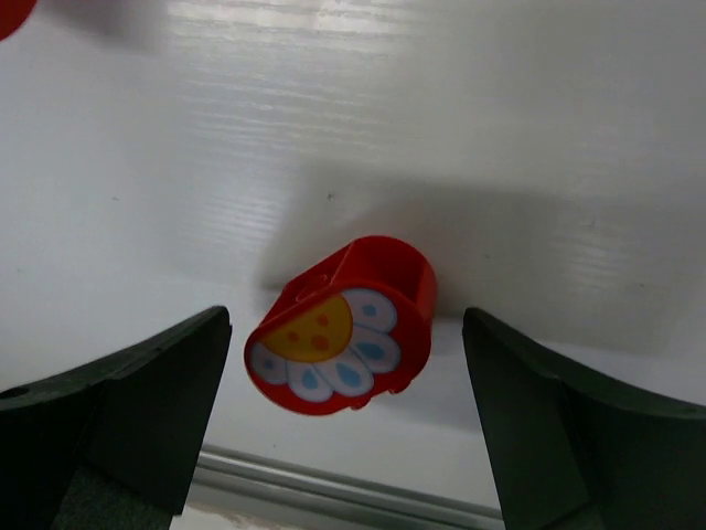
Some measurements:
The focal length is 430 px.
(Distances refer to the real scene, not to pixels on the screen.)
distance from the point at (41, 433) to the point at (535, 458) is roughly 9 cm
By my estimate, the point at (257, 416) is 20 cm from the camera.
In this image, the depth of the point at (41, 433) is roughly 6 cm.
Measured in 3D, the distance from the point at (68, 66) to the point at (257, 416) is 15 cm.
